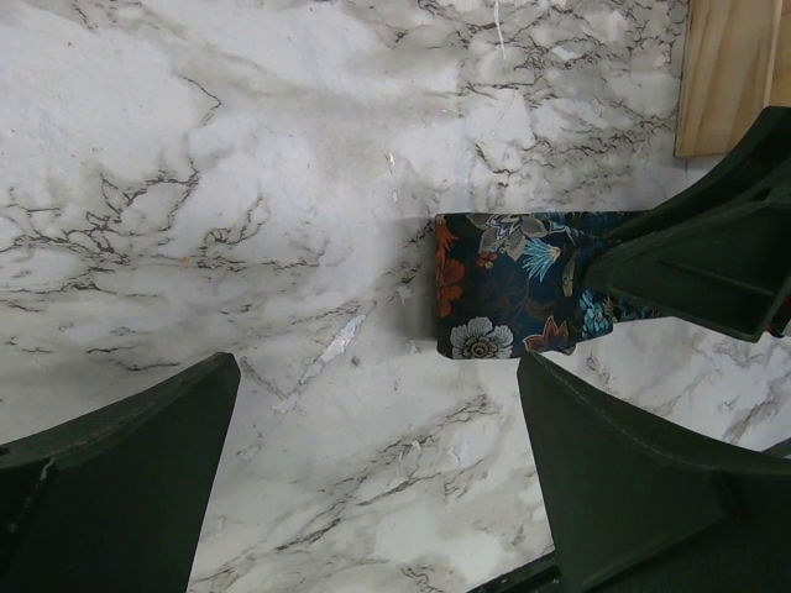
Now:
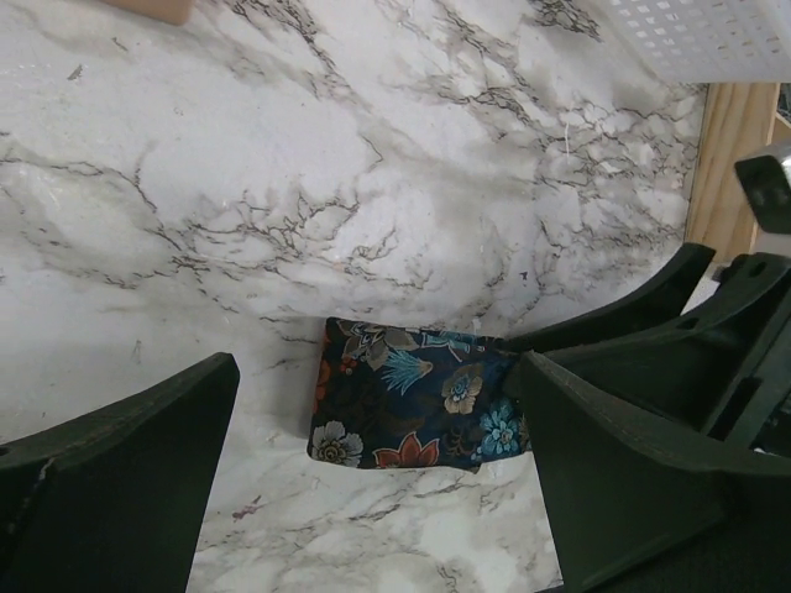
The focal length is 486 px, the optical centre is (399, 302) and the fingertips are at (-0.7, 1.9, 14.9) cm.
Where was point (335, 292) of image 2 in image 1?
[191, 296]
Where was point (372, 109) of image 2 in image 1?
[188, 32]
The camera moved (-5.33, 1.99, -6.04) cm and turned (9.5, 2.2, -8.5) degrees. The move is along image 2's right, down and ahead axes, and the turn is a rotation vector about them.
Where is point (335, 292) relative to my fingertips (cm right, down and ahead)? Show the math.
Same point in image 1: (191, 296)
Lens distortion: small
Corrected for the turn = (191, 296) rotated by (-9.5, -2.2, 8.5) degrees = (164, 344)
Shift in x = 164 − 335 = -171 px
Pixels from centre = 164 − 399 = -235 px
Depth = (focal length × move right − pixels from centre × move ahead) ÷ shift = (486 × (-5.33) − (-235) × (-6.04)) ÷ (-171) = (-2590.38 − 1419.4) ÷ (-171) = -4009.78 ÷ (-171) = 23.4 cm
Right of the camera = (x − centre x) × depth ÷ focal length = (335 − 399) × 23.4 ÷ 486 = -3.1 cm
Down from the camera = (y − centre y) × depth ÷ focal length = (292 − 302) × 23.4 ÷ 486 = -0.5 cm
From the fingertips = (right, down, depth) − fingertips = (-3.1, -0.5, 23.4) − (-0.7, 1.9, 14.9) = (-2.4, -2.4, 8.5) cm
Is that point where the fingertips would close? no
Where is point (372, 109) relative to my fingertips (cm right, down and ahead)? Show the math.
Same point in image 1: (188, 32)
Lens distortion: small
Corrected for the turn = (188, 32) rotated by (-9.5, -2.2, 8.5) degrees = (217, 99)
Shift in x = 217 − 372 = -155 px
Pixels from centre = 217 − 399 = -182 px
Depth = (focal length × move right − pixels from centre × move ahead) ÷ shift = (486 × (-5.33) − (-182) × (-6.04)) ÷ (-155) = (-2590.38 − 1099.28) ÷ (-155) = -3689.66 ÷ (-155) = 23.8 cm
Right of the camera = (x − centre x) × depth ÷ focal length = (372 − 399) × 23.8 ÷ 486 = -1.3 cm
Down from the camera = (y − centre y) × depth ÷ focal length = (109 − 302) × 23.8 ÷ 486 = -9.5 cm
From the fingertips = (right, down, depth) − fingertips = (-1.3, -9.5, 23.8) − (-0.7, 1.9, 14.9) = (-0.6, -11.4, 8.9) cm
Is that point where the fingertips would close? no
